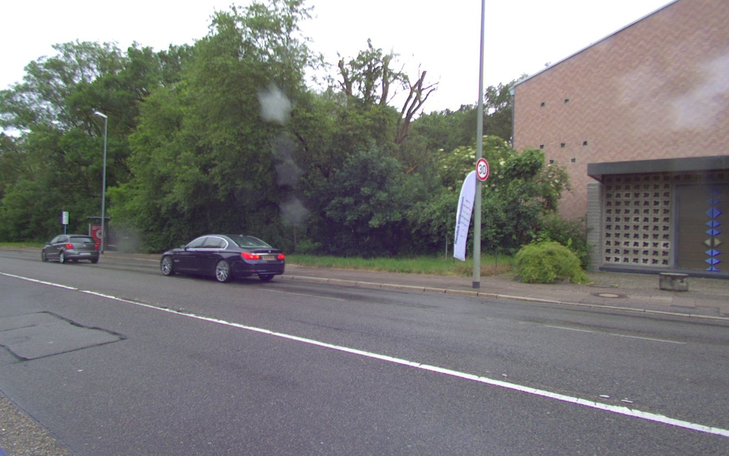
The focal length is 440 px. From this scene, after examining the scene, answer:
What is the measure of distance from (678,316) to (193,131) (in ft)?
84.2

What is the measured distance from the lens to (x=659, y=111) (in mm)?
20250

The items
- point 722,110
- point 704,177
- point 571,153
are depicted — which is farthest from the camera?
point 571,153

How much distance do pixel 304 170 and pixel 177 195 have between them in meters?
8.54

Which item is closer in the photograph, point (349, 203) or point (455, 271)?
point (455, 271)

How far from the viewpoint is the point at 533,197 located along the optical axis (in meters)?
18.0

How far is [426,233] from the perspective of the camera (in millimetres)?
21036

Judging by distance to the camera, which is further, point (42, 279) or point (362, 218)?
point (362, 218)

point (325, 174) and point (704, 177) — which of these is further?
point (325, 174)

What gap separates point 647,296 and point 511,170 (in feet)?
28.3

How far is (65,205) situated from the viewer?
43071 millimetres

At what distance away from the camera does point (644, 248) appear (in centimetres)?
1744

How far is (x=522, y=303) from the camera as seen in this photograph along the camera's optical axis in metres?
10.5

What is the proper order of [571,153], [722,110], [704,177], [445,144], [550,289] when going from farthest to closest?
[445,144], [571,153], [722,110], [704,177], [550,289]

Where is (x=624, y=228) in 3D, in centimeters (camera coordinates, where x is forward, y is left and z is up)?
(1781, -992, -1)

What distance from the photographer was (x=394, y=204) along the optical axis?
22464 mm

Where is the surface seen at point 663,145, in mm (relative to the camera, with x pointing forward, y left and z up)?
(20146, -12910, 3453)

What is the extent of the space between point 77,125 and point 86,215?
8.52 metres

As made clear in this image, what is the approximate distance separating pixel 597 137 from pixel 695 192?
5786mm

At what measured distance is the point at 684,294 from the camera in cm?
1113

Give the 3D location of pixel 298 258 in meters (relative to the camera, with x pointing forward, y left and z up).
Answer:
(12.98, 1.95, -0.87)

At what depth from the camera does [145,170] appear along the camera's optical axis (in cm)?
2924

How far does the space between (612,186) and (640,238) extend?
83.7 inches
